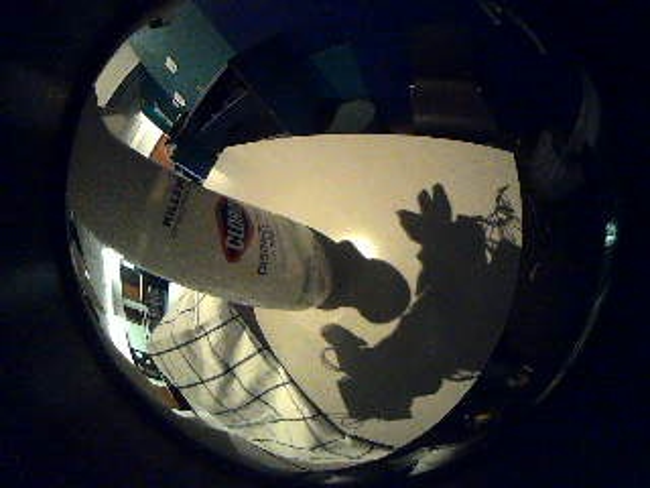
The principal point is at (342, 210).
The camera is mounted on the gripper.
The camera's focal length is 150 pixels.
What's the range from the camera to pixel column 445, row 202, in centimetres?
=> Estimated at 13.8 centimetres.
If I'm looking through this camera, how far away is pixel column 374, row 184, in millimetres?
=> 179 millimetres from the camera.
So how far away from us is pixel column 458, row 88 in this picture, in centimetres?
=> 58.5 centimetres from the camera.
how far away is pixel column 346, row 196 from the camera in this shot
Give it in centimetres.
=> I'd say 18.7 centimetres.
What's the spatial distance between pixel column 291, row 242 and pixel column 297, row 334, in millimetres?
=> It comes to 121 millimetres.
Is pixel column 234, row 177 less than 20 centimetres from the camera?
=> No.
